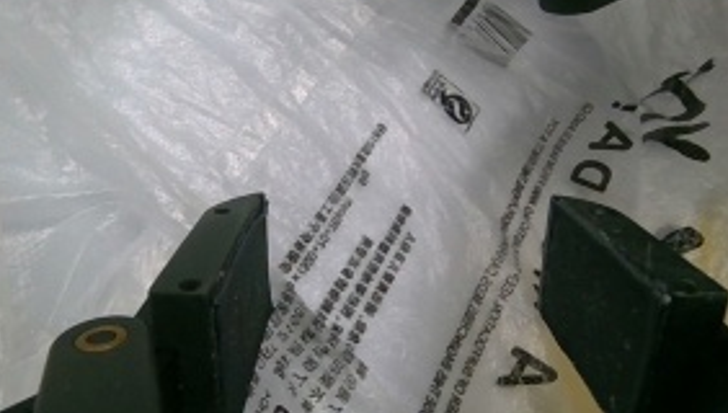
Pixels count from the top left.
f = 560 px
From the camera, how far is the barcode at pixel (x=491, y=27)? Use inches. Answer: 8.5 inches
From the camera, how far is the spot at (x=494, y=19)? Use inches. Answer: 8.6 inches
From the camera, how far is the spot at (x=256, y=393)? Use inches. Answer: 4.8 inches
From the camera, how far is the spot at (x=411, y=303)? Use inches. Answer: 6.1 inches
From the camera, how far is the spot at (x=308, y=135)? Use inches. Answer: 6.4 inches
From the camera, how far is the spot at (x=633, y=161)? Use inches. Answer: 8.4 inches
